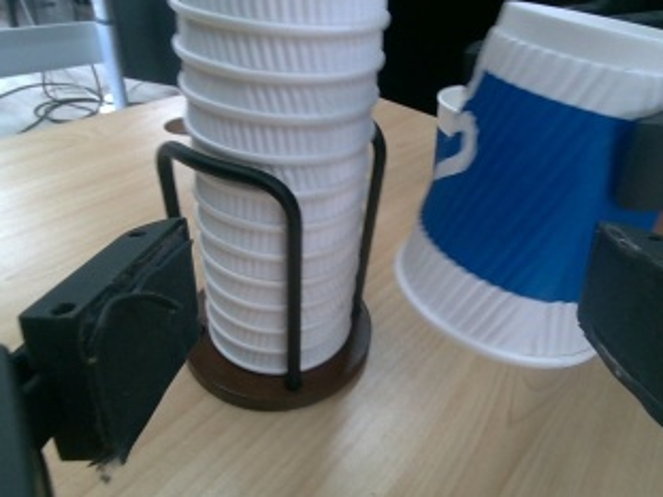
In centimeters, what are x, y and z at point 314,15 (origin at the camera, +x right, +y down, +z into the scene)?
(-0.5, -7.2, 14.3)

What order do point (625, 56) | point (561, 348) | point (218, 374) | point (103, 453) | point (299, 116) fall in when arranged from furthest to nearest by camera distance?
point (218, 374) → point (299, 116) → point (561, 348) → point (625, 56) → point (103, 453)

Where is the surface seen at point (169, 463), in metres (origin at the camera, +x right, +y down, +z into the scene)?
(-0.072, 0.096, 0.209)

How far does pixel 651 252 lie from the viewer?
0.228 feet

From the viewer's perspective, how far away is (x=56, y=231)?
34.0cm

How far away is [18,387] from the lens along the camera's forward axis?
63 mm

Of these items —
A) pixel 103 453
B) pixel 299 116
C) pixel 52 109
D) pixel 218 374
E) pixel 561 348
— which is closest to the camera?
pixel 103 453

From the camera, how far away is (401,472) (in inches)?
8.34

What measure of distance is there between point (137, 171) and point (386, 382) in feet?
0.976

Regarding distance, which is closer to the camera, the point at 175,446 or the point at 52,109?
the point at 175,446

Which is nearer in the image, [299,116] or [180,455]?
[299,116]

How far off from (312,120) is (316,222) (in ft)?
0.141

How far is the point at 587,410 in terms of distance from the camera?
0.804 ft

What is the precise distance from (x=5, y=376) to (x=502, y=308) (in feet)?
0.377

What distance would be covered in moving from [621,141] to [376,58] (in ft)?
0.306

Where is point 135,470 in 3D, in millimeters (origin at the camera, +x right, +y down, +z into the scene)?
(-85, 97, 206)

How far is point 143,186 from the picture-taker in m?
0.399

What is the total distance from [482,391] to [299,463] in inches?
4.26

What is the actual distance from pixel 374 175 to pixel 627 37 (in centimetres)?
13.1

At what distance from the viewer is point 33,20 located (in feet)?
7.996

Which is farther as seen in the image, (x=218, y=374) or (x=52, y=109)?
(x=52, y=109)

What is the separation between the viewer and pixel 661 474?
8.57 inches

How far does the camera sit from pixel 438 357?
10.62 inches
